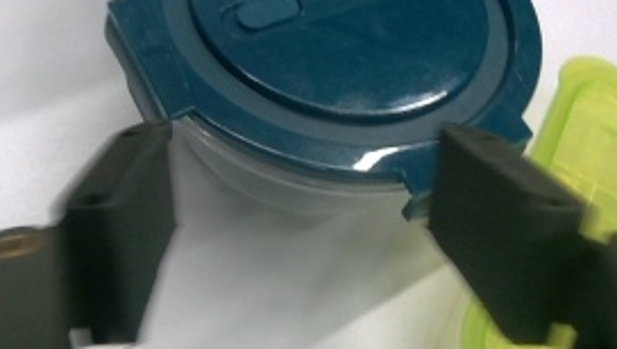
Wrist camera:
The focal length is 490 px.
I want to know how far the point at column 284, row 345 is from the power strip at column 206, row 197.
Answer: not in the image
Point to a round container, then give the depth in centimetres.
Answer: column 334, row 23, 16.6 cm
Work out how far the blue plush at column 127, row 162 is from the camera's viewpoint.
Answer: no blue plush in this image
